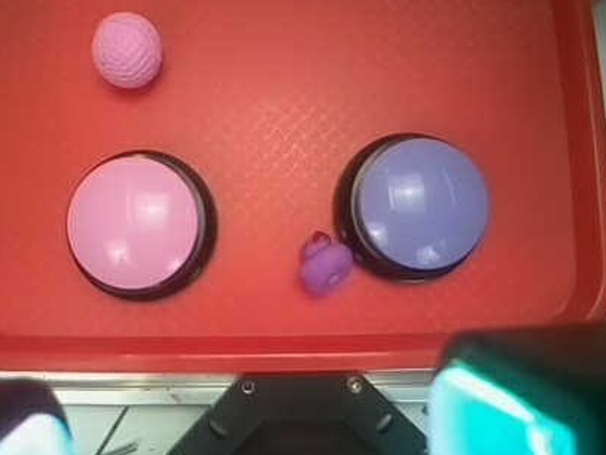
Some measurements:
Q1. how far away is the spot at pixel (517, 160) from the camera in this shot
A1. 31.8 centimetres.

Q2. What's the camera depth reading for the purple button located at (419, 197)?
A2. 27.0 centimetres.

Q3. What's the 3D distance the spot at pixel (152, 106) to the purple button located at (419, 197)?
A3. 16.7 centimetres.

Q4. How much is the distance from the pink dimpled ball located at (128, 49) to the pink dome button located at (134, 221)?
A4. 9.7 centimetres.

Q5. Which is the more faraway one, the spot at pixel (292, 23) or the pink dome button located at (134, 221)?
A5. The spot at pixel (292, 23).

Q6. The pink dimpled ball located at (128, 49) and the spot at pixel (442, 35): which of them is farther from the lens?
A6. The spot at pixel (442, 35).

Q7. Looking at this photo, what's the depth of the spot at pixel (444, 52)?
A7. 32.0 centimetres.

